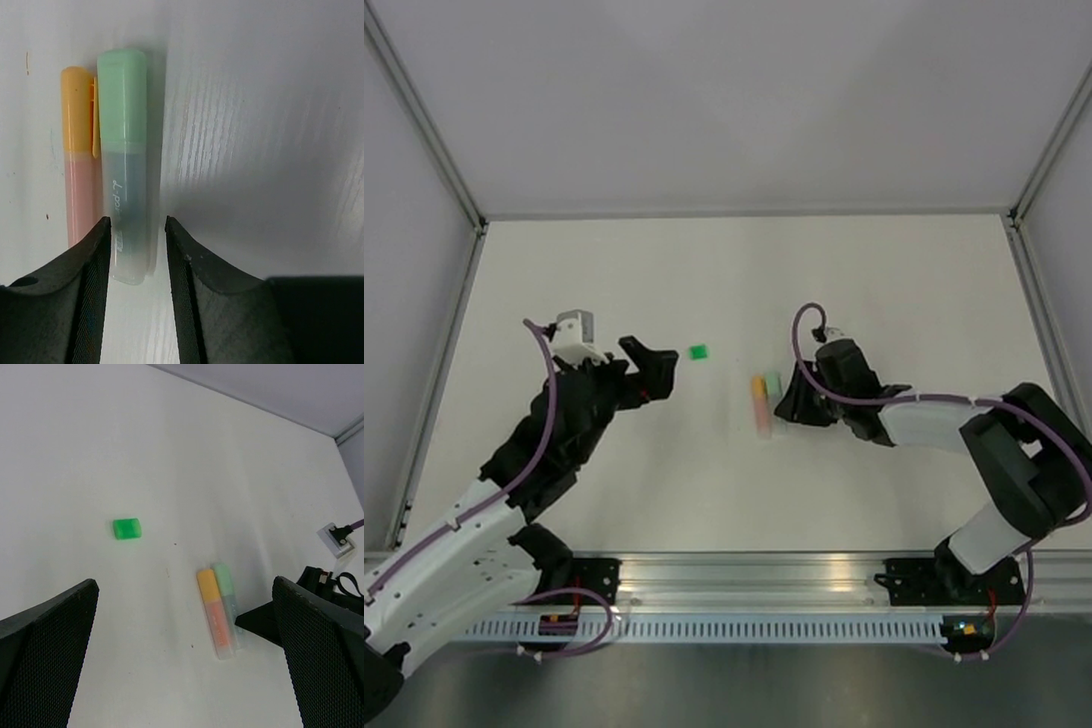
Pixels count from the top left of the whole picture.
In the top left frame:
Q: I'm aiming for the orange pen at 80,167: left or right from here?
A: left
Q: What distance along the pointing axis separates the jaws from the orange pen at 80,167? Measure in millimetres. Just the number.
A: 24
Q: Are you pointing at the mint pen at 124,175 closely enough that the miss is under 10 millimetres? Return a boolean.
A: False
